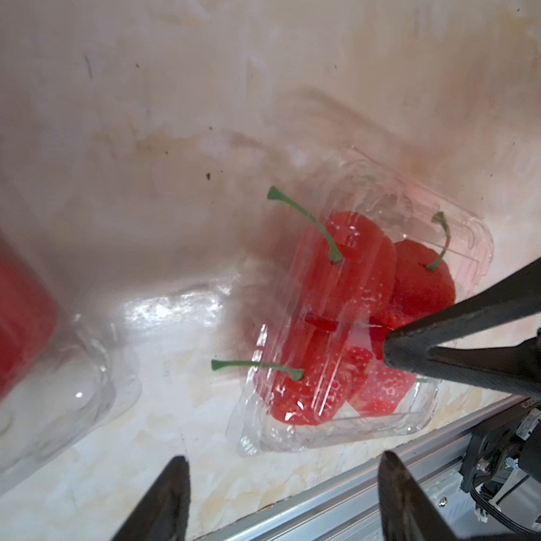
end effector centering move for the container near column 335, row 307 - 21 millimeters right and 17 millimeters up.
